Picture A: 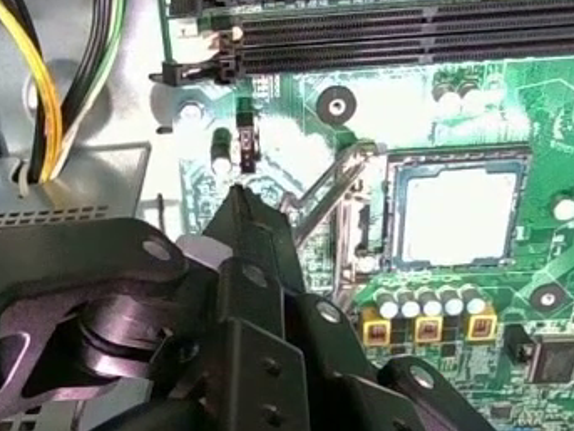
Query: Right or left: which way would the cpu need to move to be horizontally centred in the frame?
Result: left
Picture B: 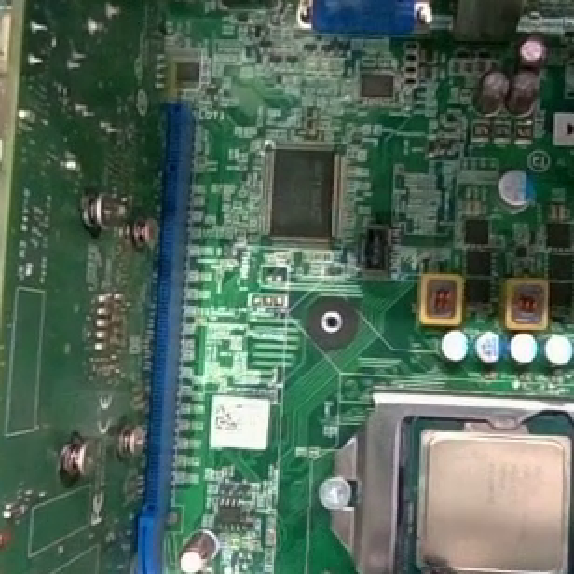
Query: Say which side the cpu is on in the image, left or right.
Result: right
